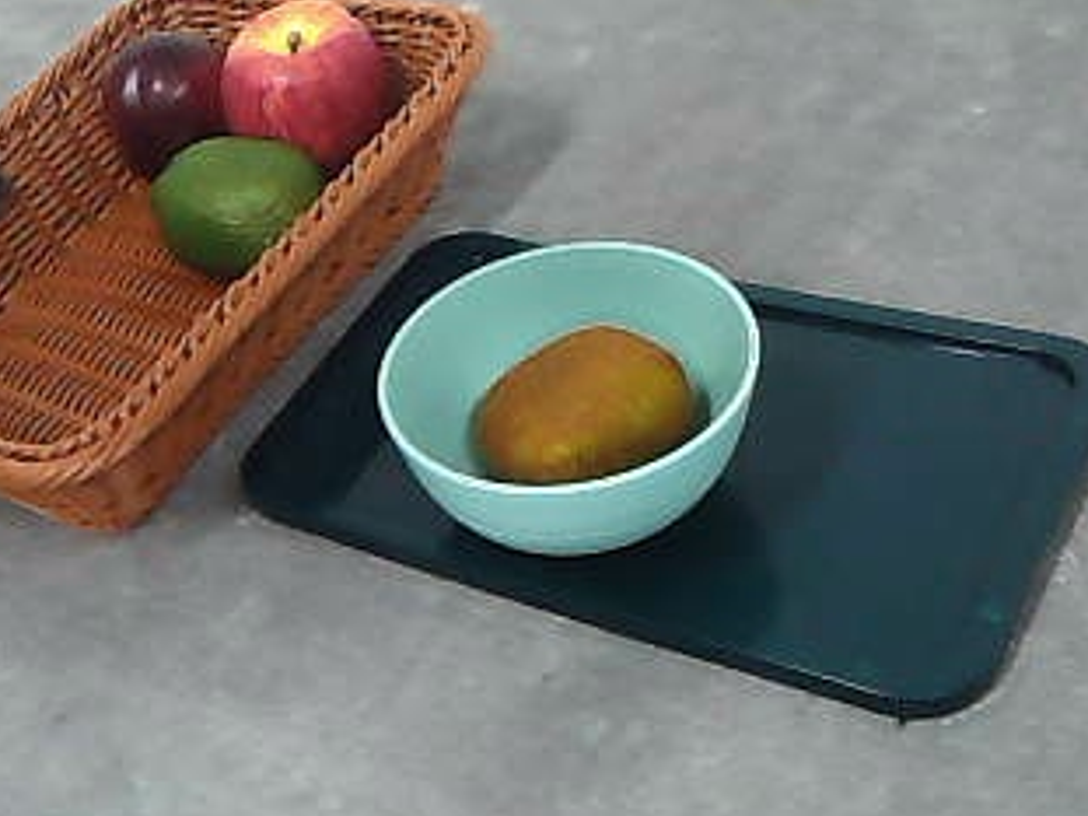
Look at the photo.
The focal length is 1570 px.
### please estimate depth for the basket
Use cm.
approximately 66.4 cm

### In the real world, how wide is the red fruit? Use cm.
approximately 6.8 cm

### From the camera's point of view, is the yellowish fruit or the red fruit farther away?
the red fruit

### What's the distance from my viewpoint to the plate? Use cm.
approximately 50.0 cm

